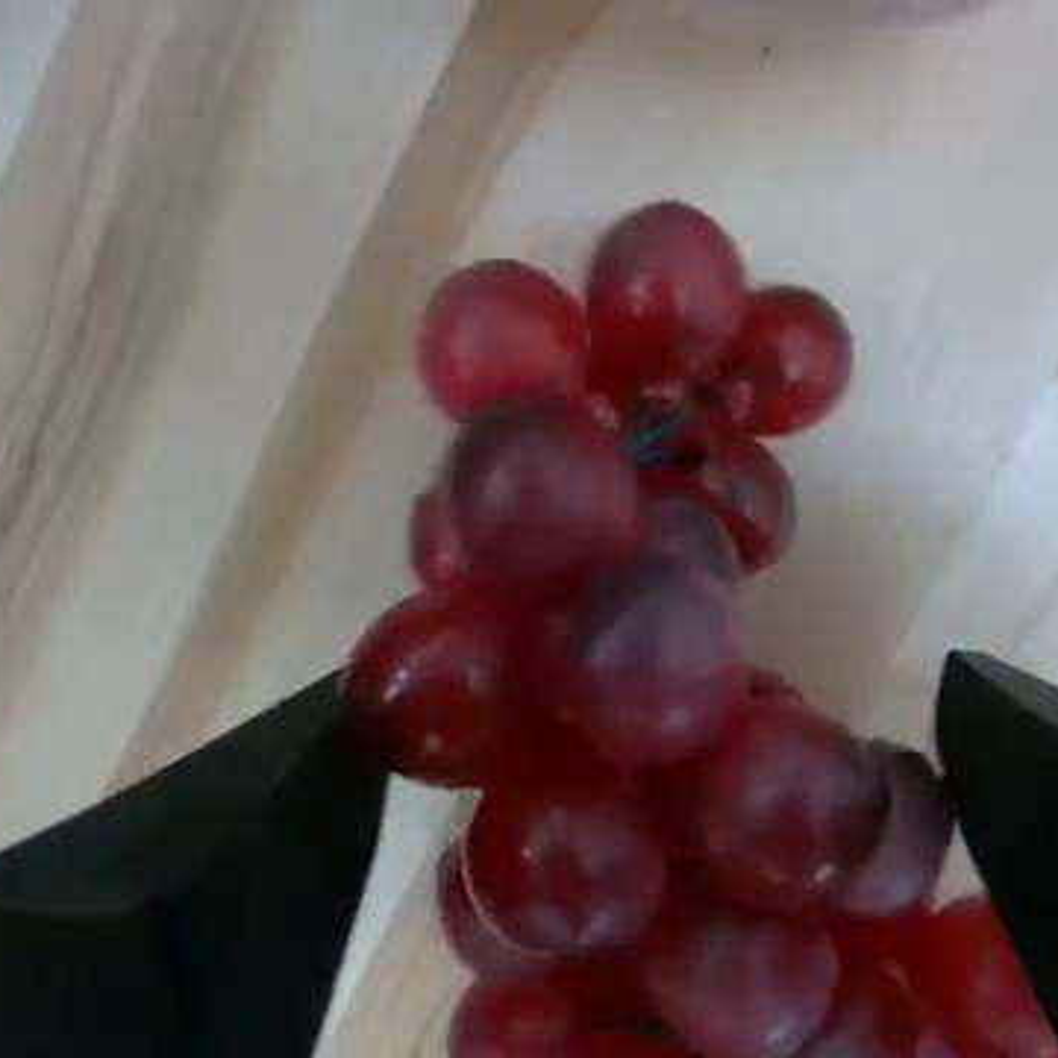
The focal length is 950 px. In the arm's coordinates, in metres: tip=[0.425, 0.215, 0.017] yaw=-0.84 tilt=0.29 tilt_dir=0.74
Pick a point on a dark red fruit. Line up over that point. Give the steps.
Dark red fruit: at (668, 265)
Going straight down, the gripper lands at: (657, 694)
Gap right in the picture ≈ 0.000 m
Gap up in the picture ≈ 0.047 m
Picture right, in the arm's axes = (cos(yaw), sin(yaw)) = (cos(-0.84), sin(-0.84)) = (0.667, -0.745)
Picture up, in the arm's axes = (-sin(yaw), cos(yaw)) = (0.745, 0.667)
Move = gap right · picture right + gap up · picture up = 0.000 · (0.667, -0.745) + 0.047 · (0.745, 0.667) = (0.035, 0.031) m
Target = tip + move = (0.425, 0.215) + (0.035, 0.031) = (0.460, 0.246) m
Distance to move = √(0.035² + 0.031²) = 0.047 m
Lined up before the move (within 0.02 m)? 0.047 ≥ 0.02, so no
